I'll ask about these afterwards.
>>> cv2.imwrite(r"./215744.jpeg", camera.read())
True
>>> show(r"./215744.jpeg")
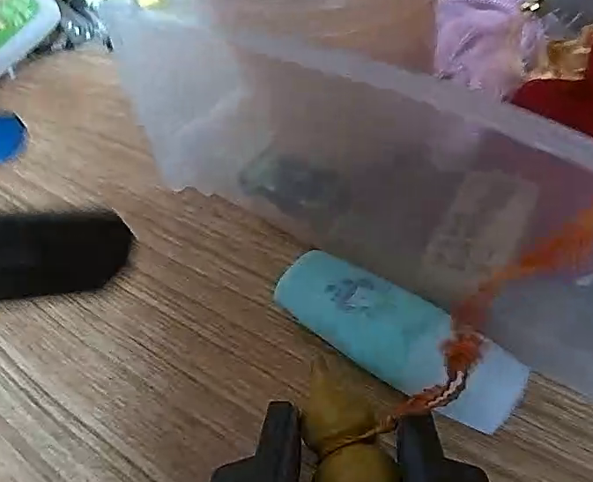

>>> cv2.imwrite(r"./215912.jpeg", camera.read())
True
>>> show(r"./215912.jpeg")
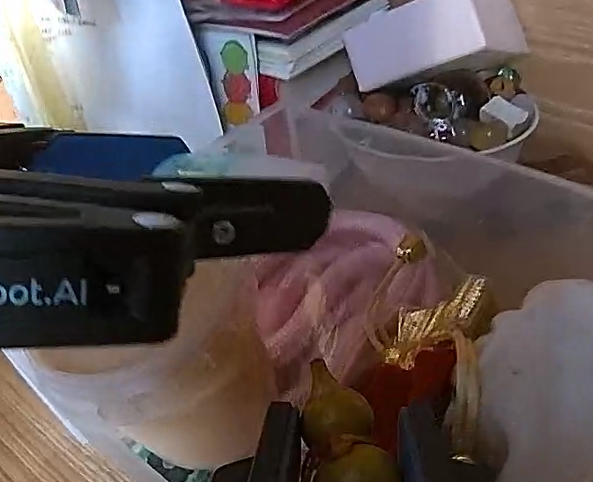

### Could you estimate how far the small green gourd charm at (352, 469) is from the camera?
Approximately 104 millimetres.

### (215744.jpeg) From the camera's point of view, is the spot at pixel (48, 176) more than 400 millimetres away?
No.

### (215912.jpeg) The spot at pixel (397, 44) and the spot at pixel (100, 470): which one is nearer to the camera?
The spot at pixel (100, 470) sits closer.

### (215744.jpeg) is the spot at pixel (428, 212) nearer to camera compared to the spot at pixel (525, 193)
No.

